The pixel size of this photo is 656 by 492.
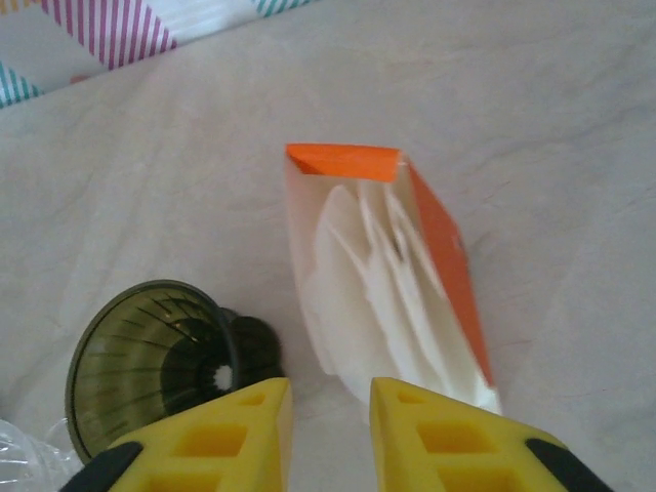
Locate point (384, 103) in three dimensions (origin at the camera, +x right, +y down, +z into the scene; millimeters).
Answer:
(48, -111, 310)

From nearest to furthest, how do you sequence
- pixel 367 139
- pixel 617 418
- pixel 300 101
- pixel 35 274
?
pixel 617 418 → pixel 367 139 → pixel 300 101 → pixel 35 274

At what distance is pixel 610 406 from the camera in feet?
0.718

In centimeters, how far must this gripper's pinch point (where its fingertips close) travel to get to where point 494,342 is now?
18.4

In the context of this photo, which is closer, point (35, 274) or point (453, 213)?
point (453, 213)

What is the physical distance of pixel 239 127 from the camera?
34.3 centimetres

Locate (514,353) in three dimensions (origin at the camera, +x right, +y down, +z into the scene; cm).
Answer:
(11.4, 6.3, 23.9)

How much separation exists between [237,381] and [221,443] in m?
0.130

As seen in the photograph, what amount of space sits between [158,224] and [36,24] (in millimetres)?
218

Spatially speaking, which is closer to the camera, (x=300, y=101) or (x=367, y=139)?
(x=367, y=139)

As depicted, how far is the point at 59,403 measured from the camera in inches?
12.45

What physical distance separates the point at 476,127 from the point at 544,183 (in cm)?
6.1

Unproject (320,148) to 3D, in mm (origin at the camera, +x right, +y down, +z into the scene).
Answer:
(-1, -41, 166)

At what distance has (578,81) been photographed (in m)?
0.273

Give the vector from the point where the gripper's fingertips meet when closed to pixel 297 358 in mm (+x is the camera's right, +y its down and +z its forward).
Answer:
(-19, 40, 181)

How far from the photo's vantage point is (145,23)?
36.6 cm

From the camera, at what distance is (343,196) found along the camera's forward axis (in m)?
0.176

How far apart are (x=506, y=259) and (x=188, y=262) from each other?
0.233 meters

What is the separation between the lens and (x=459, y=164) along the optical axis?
0.280 m

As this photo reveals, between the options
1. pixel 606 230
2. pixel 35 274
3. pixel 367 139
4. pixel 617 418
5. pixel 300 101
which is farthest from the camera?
pixel 35 274

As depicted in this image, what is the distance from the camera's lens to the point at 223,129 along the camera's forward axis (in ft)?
1.135

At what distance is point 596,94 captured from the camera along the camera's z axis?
10.52 inches

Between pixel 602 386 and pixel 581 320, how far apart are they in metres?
0.037

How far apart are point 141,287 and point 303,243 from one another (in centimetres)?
10.7

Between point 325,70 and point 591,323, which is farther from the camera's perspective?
point 325,70

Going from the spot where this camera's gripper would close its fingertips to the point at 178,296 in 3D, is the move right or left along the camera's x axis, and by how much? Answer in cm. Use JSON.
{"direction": "left", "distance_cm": 8.3}

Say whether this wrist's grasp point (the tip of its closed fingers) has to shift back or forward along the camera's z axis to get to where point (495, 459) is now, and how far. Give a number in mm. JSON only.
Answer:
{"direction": "back", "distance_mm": 34}
